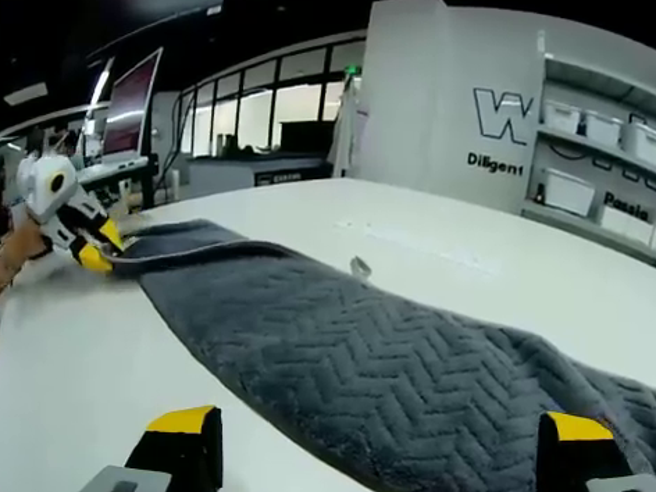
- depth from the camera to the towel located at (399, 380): 0.163 m
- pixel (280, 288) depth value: 0.275 m
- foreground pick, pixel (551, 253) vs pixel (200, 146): pixel (551, 253)
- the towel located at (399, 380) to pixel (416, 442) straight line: 0.047 m
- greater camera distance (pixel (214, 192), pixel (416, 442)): pixel (214, 192)
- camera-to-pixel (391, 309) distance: 0.241 m
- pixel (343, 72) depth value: 3.467 m
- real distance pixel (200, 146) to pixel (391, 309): 6.808 m
